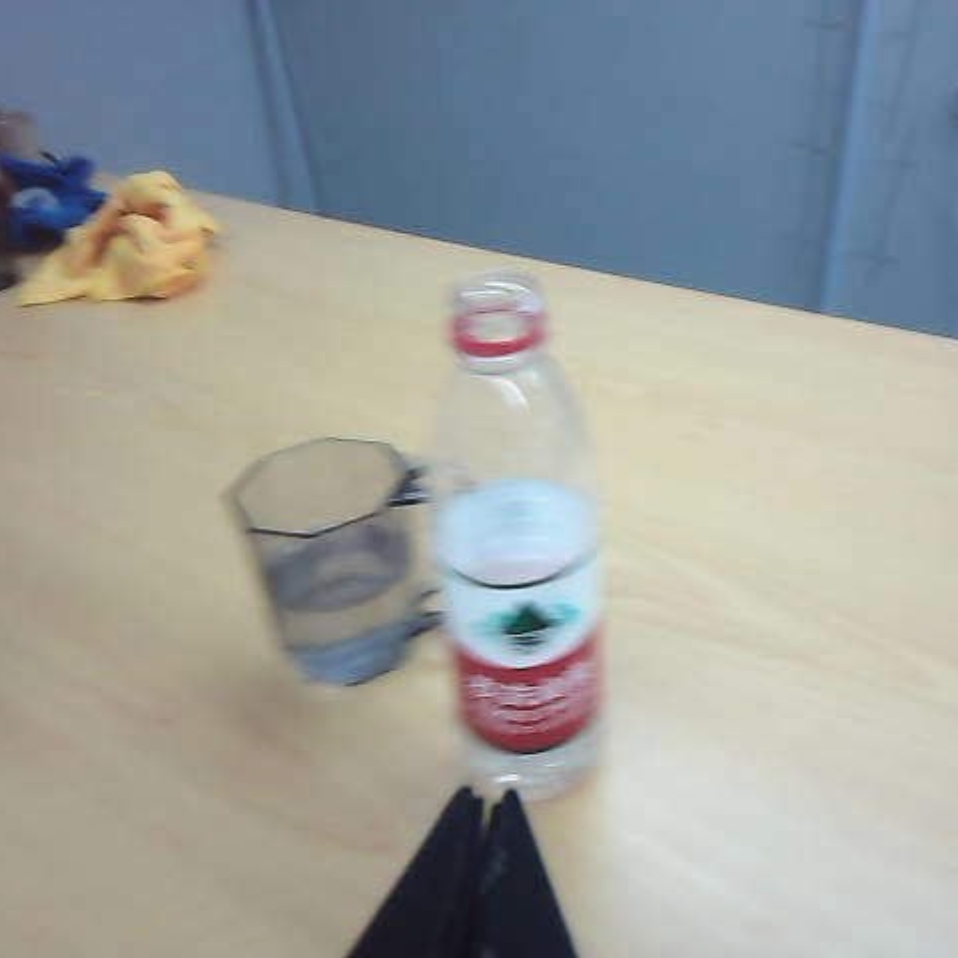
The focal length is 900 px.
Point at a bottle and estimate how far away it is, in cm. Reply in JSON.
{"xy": [513, 483], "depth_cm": 30.8}
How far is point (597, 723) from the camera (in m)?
0.39
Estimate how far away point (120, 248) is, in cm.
87.8
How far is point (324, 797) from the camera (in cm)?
39.8
